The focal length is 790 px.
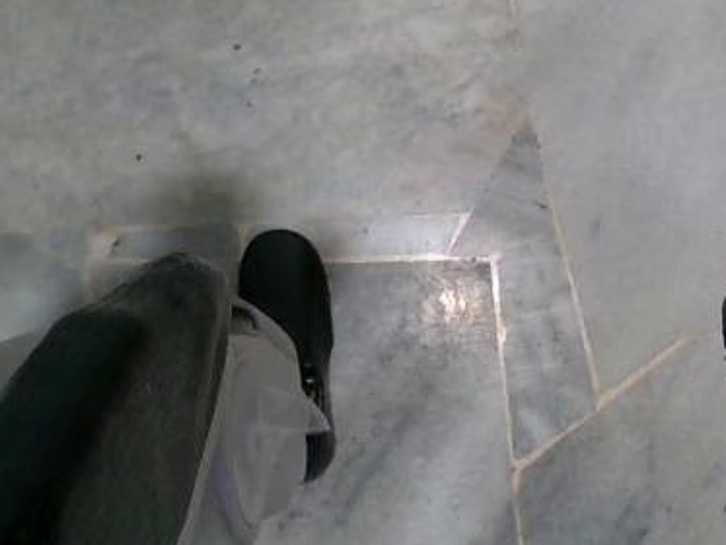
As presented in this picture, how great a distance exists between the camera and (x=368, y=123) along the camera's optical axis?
63.9 centimetres

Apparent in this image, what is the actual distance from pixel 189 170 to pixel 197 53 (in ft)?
0.310

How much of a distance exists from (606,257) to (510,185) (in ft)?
0.325

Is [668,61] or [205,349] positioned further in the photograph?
[668,61]

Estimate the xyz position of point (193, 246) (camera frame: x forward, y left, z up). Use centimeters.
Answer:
(64.3, 13.6, 2.1)

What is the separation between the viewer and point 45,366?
71 millimetres

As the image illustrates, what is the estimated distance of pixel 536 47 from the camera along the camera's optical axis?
0.637 metres

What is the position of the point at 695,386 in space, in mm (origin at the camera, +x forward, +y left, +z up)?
(639, -277, -95)

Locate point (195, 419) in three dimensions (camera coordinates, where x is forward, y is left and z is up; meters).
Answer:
(0.093, 0.019, -0.017)

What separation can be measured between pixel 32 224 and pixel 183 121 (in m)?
0.145

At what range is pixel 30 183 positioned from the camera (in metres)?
0.640

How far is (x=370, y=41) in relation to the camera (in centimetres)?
63.7

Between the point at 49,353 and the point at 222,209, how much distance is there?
0.578 metres

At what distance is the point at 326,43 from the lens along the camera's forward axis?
0.637 m

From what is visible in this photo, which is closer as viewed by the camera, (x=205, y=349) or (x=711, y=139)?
(x=205, y=349)

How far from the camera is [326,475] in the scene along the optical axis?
643mm

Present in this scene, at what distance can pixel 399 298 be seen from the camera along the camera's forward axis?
64.1cm

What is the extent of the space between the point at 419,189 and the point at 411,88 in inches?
3.28

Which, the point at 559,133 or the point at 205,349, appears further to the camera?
the point at 559,133

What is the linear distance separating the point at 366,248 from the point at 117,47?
256 mm

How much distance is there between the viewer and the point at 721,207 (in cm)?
63.9
